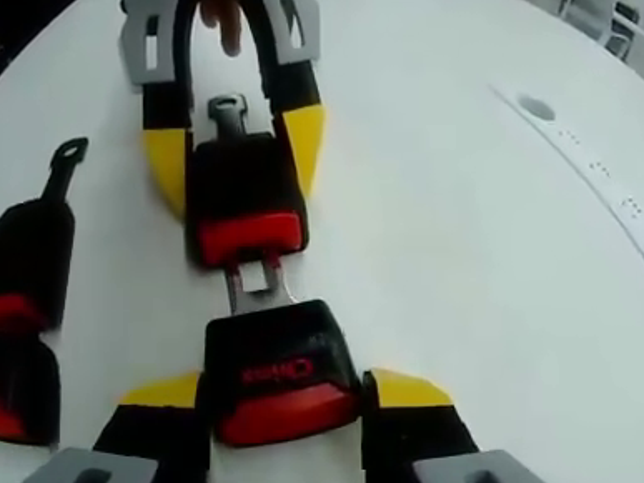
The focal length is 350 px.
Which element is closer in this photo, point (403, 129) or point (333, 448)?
point (333, 448)

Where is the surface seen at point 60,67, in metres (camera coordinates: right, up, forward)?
(-0.322, 0.220, 0.313)

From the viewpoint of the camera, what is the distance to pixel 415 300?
15.7 cm

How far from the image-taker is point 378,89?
27.7 centimetres

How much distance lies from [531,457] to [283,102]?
0.200 metres

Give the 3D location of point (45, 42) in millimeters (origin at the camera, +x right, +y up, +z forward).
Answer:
(-473, 352, 401)

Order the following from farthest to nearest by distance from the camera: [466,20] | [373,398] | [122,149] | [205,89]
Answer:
[466,20]
[205,89]
[122,149]
[373,398]

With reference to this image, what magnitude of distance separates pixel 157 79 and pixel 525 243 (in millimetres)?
212

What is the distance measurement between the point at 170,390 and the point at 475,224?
0.173 m

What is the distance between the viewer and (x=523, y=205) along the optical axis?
0.202 m

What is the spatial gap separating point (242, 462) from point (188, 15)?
0.643 ft

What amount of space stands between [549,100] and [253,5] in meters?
0.335

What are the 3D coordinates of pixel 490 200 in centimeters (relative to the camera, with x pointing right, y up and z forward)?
(10.6, 2.4, 20.2)

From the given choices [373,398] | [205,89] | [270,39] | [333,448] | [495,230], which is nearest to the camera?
[373,398]

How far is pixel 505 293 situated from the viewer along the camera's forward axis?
16.1 cm

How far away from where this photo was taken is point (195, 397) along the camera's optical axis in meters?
0.086

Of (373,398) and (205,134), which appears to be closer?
(373,398)

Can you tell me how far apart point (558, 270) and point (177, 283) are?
20.6 cm

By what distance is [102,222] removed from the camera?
17.1 cm

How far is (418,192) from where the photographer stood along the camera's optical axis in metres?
0.200

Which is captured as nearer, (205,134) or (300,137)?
(300,137)

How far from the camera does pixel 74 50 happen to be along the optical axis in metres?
0.347

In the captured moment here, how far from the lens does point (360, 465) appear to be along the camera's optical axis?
11.1 cm
